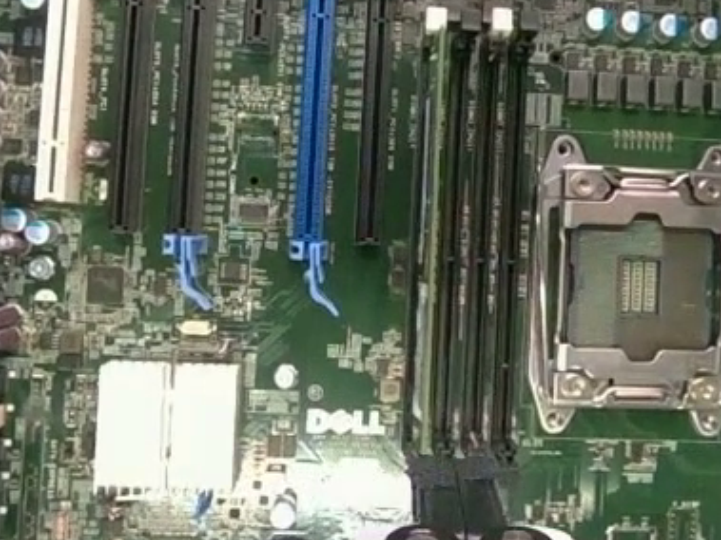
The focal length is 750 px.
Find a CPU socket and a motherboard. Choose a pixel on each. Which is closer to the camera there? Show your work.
CPU socket: at (640, 320), depth ~ 26.4 cm
Motherboard: at (432, 162), depth ~ 23.4 cm
Comparison: 23.4 < 26.4
Closer: motherboard
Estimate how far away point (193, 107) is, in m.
0.249
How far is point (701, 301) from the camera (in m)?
0.267
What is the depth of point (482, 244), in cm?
26.2
